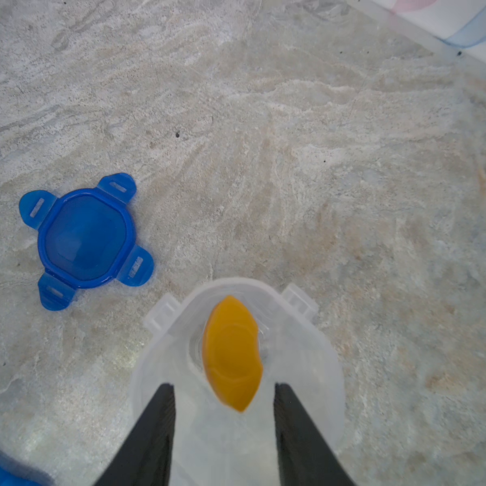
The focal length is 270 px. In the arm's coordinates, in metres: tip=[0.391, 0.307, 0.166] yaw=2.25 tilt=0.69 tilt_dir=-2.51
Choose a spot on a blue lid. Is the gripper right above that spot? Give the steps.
Blue lid: at (88, 248)
Going straight down, the gripper lands at: (224, 344)
Offset right in the image ~ -0.123 m
Offset up in the image ~ 0.078 m
Image right, in the arm's axes = (cos(yaw), sin(yaw)) = (cos(2.25), sin(2.25)) = (-0.628, 0.778)
Image up, in the arm's axes = (-sin(yaw), cos(yaw)) = (-0.778, -0.628)
Move = offset right * image right + offset up * image up = -0.123 * (-0.628, 0.778) + 0.078 * (-0.778, -0.628) = (0.017, -0.145) m
New position = tip + move = (0.391, 0.307) + (0.017, -0.145) = (0.408, 0.162) m
Length of the move = sqrt(0.017**2 + (-0.145)**2) = 0.146 m
Lined up (within 0.02 m)? 0.146 >= 0.02, so no
